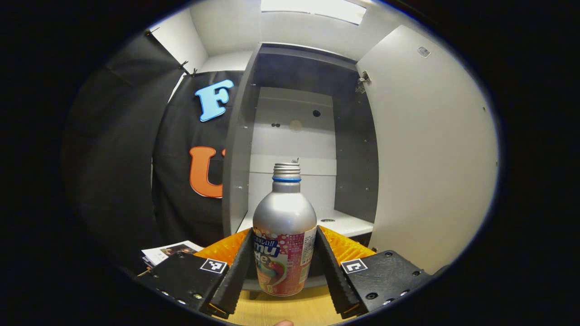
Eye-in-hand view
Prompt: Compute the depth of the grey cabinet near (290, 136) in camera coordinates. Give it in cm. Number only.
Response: 55.0

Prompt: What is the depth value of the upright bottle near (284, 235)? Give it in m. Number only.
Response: 0.098

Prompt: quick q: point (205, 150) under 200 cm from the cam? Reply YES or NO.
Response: YES.

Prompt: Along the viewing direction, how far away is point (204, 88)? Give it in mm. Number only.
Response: 727

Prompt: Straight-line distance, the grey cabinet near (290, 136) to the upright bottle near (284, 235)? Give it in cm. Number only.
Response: 48.8

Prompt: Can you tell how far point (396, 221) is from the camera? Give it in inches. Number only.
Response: 9.0

